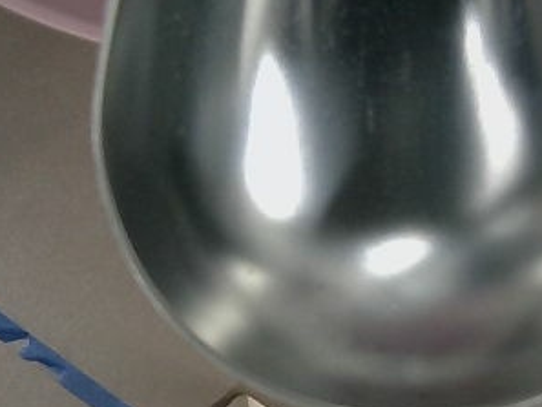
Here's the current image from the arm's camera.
how far apart the spot at pixel column 455, row 252 and the spot at pixel column 177, row 313
Answer in inches.

About 1.7 inches.

how far apart the spot at pixel column 177, row 353 and the spot at pixel column 360, row 70
Answer in inches.

About 9.0 inches.

how far apart the spot at pixel column 168, row 207 and the spot at pixel column 422, row 26
Answer in inches.

About 1.8 inches.

